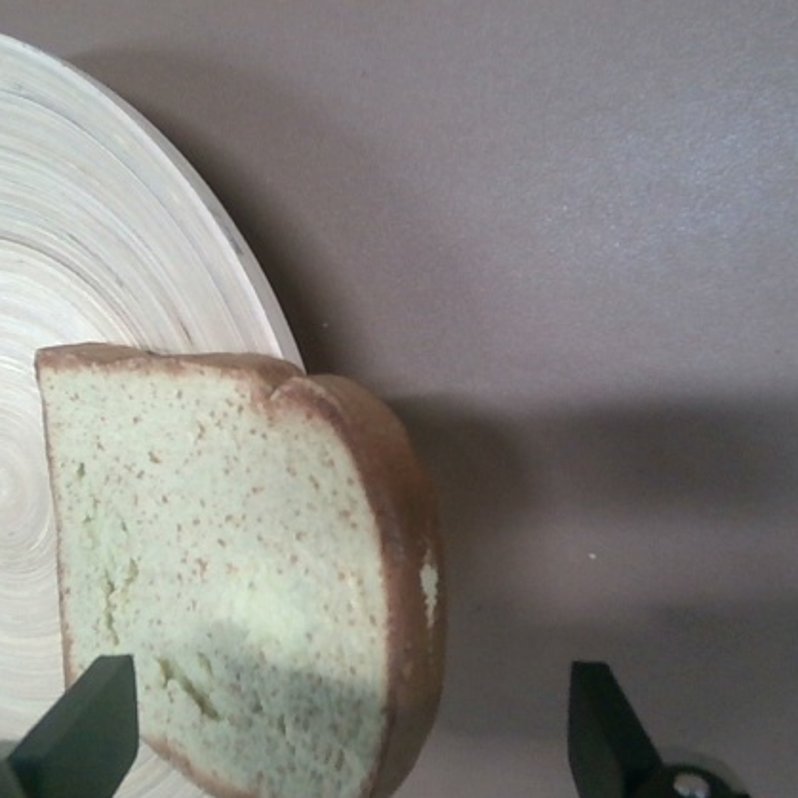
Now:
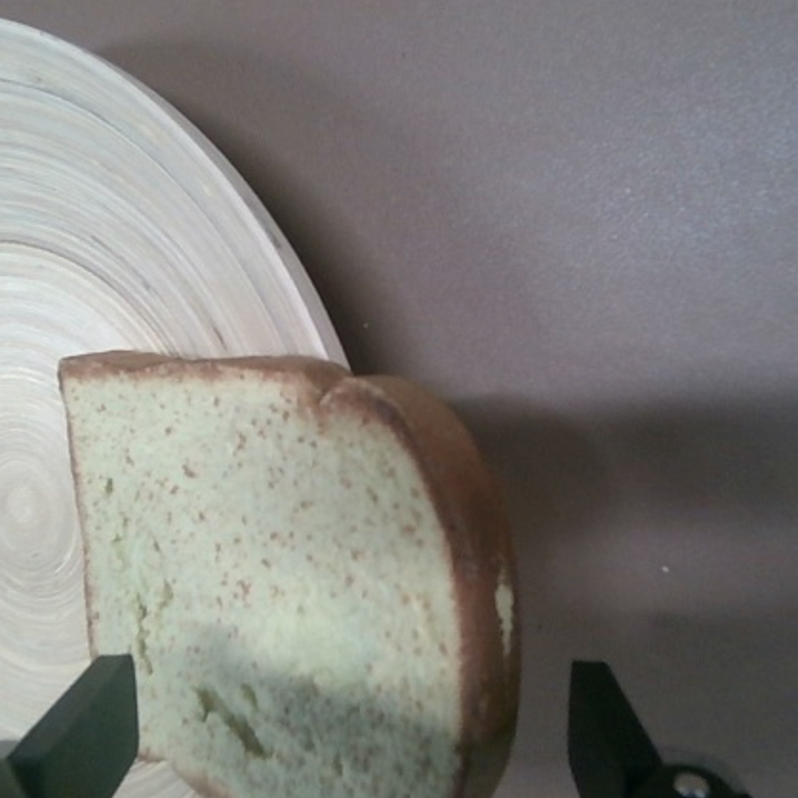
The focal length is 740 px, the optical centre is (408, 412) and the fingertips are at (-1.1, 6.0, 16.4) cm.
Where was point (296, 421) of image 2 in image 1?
[249, 415]
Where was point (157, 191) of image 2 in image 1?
[129, 195]
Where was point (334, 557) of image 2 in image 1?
[281, 537]
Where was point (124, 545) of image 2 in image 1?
[94, 525]
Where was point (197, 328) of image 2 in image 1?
[166, 324]
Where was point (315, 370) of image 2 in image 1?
[267, 369]
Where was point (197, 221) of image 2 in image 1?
[165, 226]
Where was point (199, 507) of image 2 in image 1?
[162, 491]
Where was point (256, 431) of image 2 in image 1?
[214, 422]
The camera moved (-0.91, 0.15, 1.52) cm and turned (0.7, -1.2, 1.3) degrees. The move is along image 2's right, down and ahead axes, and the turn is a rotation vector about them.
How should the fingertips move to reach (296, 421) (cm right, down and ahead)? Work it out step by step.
Same point in image 1: (249, 415)
Lens distortion: small
Without the rotation = (249, 415) rotated by (-0.7, 1.2, -1.3) degrees = (265, 427)
Disparity in x = 265 - 296 = -31 px
Pixels from centre = 265 - 408 = -143 px
Depth = (focal length * move right - pixels from centre * move ahead) / disparity = (740 * (-0.91) - (-143) * 1.52) / (-31) = (-673.4 - (-217.36)) / (-31) = -456.04 / (-31) = 14.7 cm
Right of the camera = (x - centre x) * depth / focal length = (296 - 408) * 14.7 / 740 = -2.2 cm
Down from the camera = (y - centre y) * depth / focal length = (421 - 412) * 14.7 / 740 = 0.2 cm
Offset = (right, down, depth) - fingertips = (-2.2, 0.2, 14.7) - (-1.1, 6.0, 16.4) = (-1.1, -5.8, -1.7) cm
If I closed now, would that point be between the fingertips? no
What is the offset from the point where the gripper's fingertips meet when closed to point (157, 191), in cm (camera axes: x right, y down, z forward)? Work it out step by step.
Same point in image 1: (129, 195)
Lens distortion: small
Without the rotation = (129, 195) rotated by (-0.7, 1.2, -1.3) degrees = (143, 213)
Disparity in y = 213 - 191 = 22 px
Pixels from centre = 213 - 412 = -199 px
Depth = (focal length * move down - pixels from centre * move ahead) / disparity = (740 * 0.15 - (-199) * 1.52) / 22 = (111 - (-302.48)) / 22 = 413.48 / 22 = 18.8 cm
Right of the camera = (x - centre x) * depth / focal length = (157 - 408) * 18.8 / 740 = -6.4 cm
Down from the camera = (y - centre y) * depth / focal length = (191 - 412) * 18.8 / 740 = -5.6 cm
Offset = (right, down, depth) - fingertips = (-6.4, -5.6, 18.8) - (-1.1, 6.0, 16.4) = (-5.3, -11.6, 2.4) cm
If I closed now, would that point be between the fingertips? no
